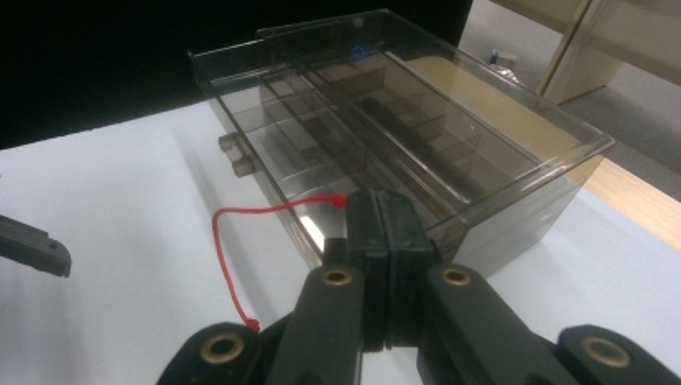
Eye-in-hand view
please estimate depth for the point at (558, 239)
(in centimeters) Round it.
The depth is 29cm.
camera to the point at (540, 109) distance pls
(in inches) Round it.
That's 10in.
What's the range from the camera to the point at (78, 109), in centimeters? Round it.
It's roughly 92cm from the lens.
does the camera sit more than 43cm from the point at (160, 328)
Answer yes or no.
No
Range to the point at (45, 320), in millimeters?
It's roughly 227mm from the lens.
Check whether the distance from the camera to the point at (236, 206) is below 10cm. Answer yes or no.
No
